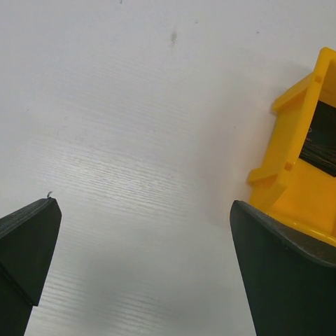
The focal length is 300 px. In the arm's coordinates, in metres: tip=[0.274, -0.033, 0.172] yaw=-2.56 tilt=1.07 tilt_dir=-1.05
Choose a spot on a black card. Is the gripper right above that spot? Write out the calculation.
Black card: at (334, 137)
Spot straight below the gripper: (132, 216)
Offset right in the picture ≈ 0.220 m
Offset up in the picture ≈ 0.089 m
Picture right, in the arm's axes = (cos(yaw), sin(yaw)) = (cos(-2.56), sin(-2.56)) = (-0.836, -0.549)
Picture up, in the arm's axes = (-sin(yaw), cos(yaw)) = (0.549, -0.836)
Move = offset right · picture right + offset up · picture up = 0.220 · (-0.836, -0.549) + 0.089 · (0.549, -0.836) = (-0.135, -0.195) m
Target = tip + move = (0.274, -0.033) + (-0.135, -0.195) = (0.139, -0.228) m
Distance to move = √((-0.135)² + (-0.195)²) = 0.237 m
Lined up (within 0.02 m)? 0.237 ≥ 0.02, so no
